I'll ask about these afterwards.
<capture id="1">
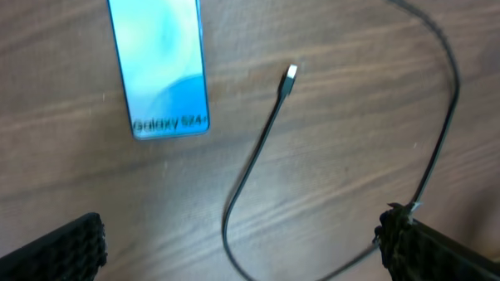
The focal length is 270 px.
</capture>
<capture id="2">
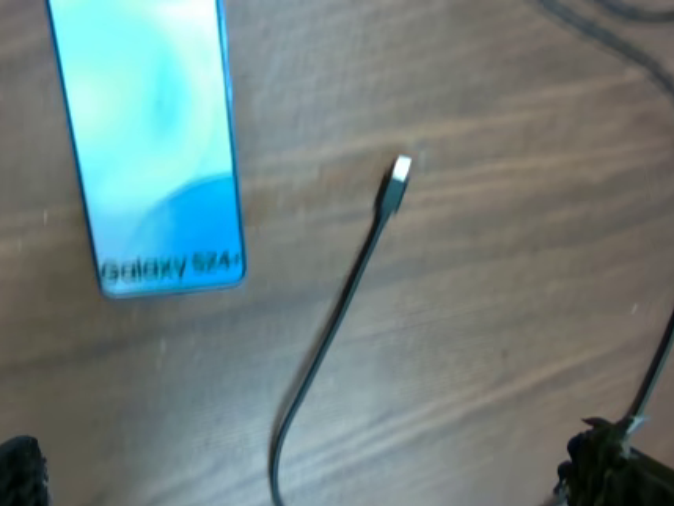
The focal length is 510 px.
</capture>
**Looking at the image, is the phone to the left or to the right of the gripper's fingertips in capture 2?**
left

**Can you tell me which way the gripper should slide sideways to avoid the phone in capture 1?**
right

